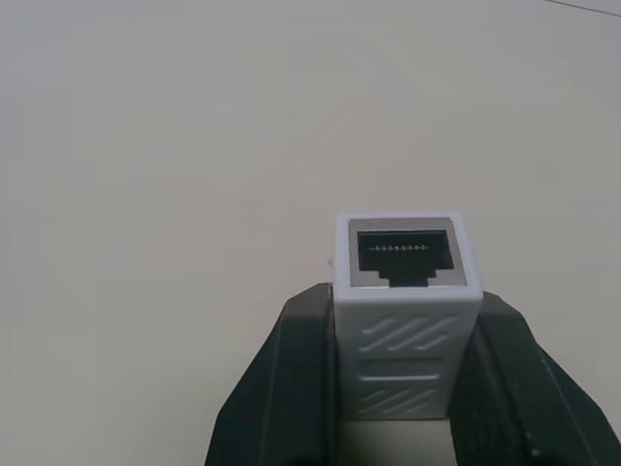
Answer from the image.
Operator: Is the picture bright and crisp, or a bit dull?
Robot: It's a bit dull and slightly soft, though the main details are still clear.
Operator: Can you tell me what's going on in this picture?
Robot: A pair of dark gripper fingers is holding a small white connector with a network-style socket over a plain pale surface.
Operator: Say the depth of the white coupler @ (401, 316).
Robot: 2.8 inches
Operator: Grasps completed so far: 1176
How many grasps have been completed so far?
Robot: 1176 grasps
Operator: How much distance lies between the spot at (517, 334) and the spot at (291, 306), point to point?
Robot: 1.3 inches
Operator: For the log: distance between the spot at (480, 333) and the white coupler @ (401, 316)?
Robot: 0.5 inches
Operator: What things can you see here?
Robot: I can see a white connector with a socket, two dark gripper fingers and a plain pale surface.
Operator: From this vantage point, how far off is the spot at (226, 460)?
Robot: 2.3 inches
